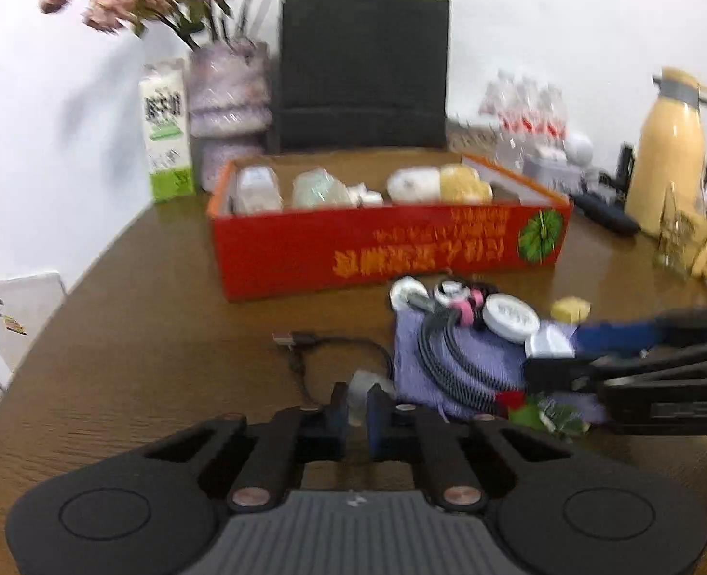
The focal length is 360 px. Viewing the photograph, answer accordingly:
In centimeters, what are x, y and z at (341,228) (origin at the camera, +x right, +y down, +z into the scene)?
(-0.9, -4.2, 25.4)

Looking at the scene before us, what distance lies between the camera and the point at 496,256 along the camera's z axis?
306mm

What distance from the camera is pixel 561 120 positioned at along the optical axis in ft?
1.934

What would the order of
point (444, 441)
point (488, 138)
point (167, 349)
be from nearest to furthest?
point (444, 441), point (167, 349), point (488, 138)

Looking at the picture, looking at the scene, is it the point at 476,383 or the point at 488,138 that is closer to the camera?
the point at 476,383

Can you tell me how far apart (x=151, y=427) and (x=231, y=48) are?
0.479 metres

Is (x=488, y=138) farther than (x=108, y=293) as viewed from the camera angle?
Yes

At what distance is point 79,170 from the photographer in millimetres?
543

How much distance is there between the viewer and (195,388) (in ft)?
0.630

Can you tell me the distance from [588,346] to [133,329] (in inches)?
12.46

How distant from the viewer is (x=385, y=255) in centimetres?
27.6

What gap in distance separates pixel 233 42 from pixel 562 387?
0.537m

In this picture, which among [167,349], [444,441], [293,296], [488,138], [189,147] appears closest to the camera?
[444,441]

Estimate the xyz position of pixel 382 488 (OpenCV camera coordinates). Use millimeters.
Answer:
(13, 90, 143)

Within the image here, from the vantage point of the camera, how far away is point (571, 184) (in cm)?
56.4

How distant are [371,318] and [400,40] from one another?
430 millimetres

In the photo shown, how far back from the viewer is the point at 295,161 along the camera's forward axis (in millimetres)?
434

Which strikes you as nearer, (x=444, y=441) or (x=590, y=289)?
(x=444, y=441)

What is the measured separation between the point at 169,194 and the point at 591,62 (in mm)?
897

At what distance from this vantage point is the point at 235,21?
0.391 metres

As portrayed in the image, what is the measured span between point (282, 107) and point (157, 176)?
0.741ft

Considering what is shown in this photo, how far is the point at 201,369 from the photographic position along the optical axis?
20.6cm

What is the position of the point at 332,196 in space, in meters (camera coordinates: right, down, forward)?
(-0.023, -0.096, 0.372)
